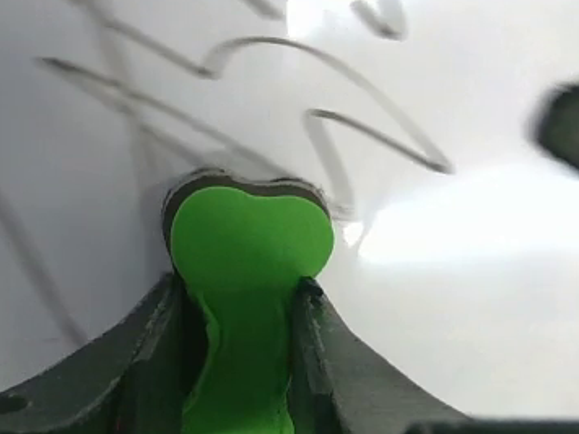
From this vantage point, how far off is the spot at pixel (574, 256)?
About 15.4 cm
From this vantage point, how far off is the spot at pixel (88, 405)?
About 7.4 cm
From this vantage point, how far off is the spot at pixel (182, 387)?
About 13.5 cm
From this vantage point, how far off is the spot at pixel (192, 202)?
About 12.3 cm
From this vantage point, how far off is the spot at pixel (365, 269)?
About 15.2 cm
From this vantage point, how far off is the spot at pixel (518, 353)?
About 16.3 cm
